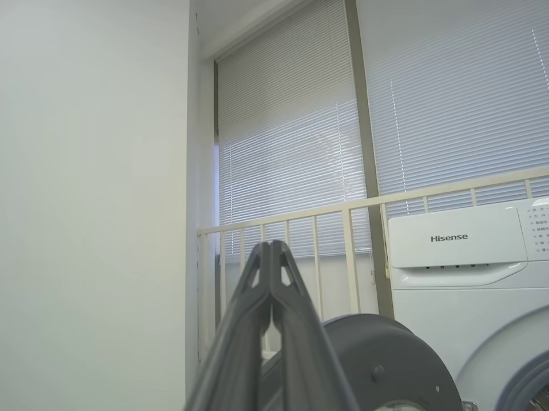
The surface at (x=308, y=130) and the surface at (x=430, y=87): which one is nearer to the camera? surface at (x=430, y=87)
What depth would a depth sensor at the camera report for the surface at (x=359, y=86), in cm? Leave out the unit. 93.6
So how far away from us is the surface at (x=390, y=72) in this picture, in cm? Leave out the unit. 88.7
